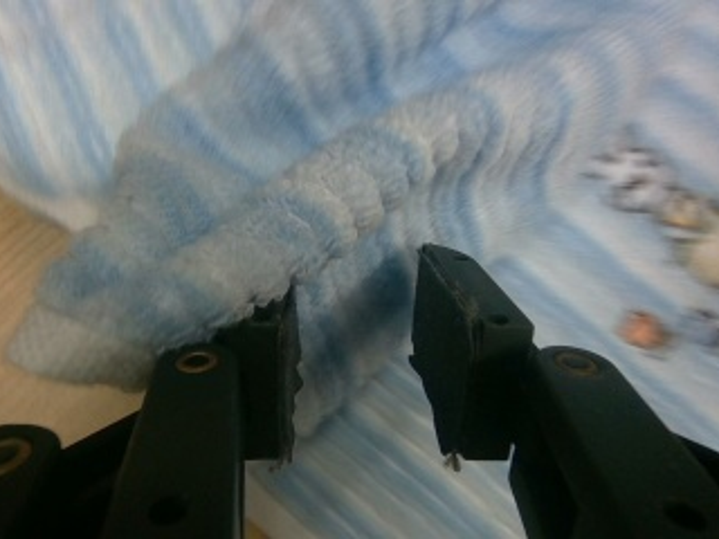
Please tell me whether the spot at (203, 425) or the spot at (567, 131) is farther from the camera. The spot at (567, 131), it's more distant.
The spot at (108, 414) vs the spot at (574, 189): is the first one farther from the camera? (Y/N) N
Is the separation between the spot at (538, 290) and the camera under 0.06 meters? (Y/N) N
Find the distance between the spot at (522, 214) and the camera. Somewhere near 0.121 meters.
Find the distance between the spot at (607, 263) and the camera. Looks like 0.136 meters.
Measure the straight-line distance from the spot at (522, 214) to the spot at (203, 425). Around 0.091 meters.
